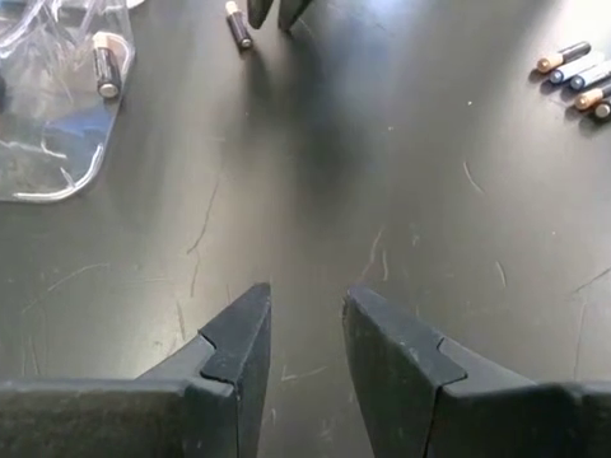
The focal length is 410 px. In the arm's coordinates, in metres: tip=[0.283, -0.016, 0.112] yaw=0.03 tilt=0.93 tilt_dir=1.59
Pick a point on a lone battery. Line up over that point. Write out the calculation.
Lone battery: at (238, 26)
Spot straight below the gripper: (287, 391)
Gap right in the image ≈ -0.033 m
Gap up in the image ≈ 0.252 m
Image right, in the arm's axes = (cos(yaw), sin(yaw)) = (cos(0.03), sin(0.03)) = (1.000, 0.030)
Image up, in the arm's axes = (-sin(yaw), cos(yaw)) = (-0.030, 1.000)
Move = gap right · image right + gap up · image up = -0.033 · (1.000, 0.030) + 0.252 · (-0.030, 1.000) = (-0.041, 0.251) m
New position = tip + move = (0.283, -0.016) + (-0.041, 0.251) = (0.242, 0.235) m
Distance to move = √((-0.041)² + 0.251²) = 0.254 m
Lined up already (within 0.02 m)? 0.254 ≥ 0.02, so no
